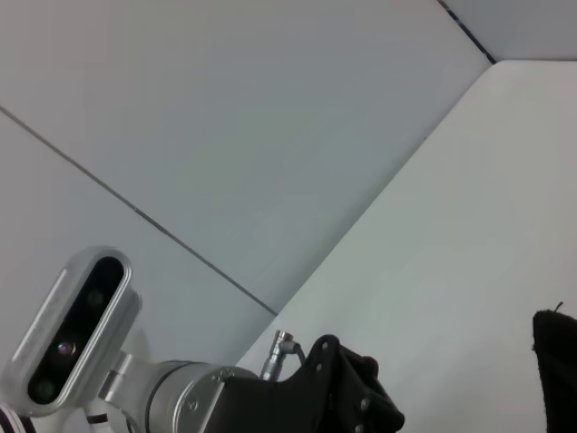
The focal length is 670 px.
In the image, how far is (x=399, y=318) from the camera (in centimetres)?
61.3

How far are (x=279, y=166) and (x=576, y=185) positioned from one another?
32.3cm

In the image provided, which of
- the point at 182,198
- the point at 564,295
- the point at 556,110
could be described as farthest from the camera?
the point at 182,198

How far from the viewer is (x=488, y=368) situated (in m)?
0.49

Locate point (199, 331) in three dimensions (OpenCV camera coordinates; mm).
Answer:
(-103, 134, 784)

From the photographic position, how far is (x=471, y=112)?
2.482 feet

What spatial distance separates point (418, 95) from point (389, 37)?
0.251ft

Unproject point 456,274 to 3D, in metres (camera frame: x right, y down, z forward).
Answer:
(0.147, 0.051, 0.590)

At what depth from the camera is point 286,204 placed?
77.5cm

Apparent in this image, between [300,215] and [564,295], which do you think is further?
[300,215]

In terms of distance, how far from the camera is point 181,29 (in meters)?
0.69

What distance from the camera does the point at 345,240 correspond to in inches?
30.81

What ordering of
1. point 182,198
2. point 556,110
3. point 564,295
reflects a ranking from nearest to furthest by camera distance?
point 564,295 < point 556,110 < point 182,198

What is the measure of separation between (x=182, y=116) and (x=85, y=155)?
10.6 centimetres

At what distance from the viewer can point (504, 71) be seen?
76.1 centimetres

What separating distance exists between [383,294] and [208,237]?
0.703 feet

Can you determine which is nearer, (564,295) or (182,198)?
(564,295)

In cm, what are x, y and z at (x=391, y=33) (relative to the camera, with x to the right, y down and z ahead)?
(11.5, -20.3, 75.8)

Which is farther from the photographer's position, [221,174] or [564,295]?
[221,174]

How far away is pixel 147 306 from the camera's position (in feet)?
2.48

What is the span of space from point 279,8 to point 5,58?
27.4 cm

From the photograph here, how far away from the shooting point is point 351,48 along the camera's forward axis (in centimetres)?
74.9

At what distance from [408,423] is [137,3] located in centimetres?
46.4
